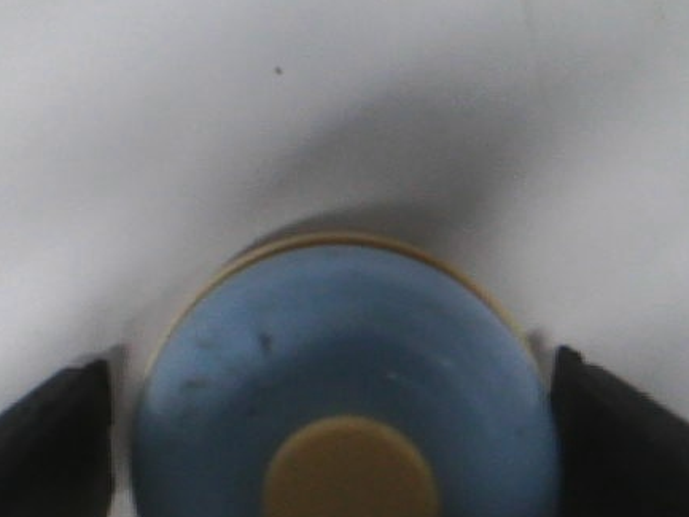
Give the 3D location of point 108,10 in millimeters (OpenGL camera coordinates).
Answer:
(-39, 42, -129)

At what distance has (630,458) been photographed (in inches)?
3.75

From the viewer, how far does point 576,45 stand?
0.137m

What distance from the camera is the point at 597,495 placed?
10.2cm

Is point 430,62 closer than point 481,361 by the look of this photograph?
No

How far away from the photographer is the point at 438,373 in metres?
0.098

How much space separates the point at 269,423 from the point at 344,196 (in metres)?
0.048

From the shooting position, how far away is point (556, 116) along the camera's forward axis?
13.7 cm

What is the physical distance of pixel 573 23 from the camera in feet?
0.451

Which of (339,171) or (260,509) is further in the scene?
(339,171)

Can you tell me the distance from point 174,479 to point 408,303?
0.122 feet

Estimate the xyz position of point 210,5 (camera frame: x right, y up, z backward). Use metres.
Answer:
(-0.023, 0.043, -0.131)

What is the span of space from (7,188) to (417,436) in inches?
3.09

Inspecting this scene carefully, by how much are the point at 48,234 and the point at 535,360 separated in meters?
0.084

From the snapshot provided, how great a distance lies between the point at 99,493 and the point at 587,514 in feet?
0.229

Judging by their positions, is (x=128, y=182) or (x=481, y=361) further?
(x=128, y=182)

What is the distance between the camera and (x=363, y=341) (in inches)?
3.87

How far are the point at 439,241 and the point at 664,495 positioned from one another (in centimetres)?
5.7

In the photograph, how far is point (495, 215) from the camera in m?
0.135

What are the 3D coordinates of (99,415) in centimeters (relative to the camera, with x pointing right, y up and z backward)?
(-3.7, -2.4, -11.7)

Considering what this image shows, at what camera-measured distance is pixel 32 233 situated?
0.127m
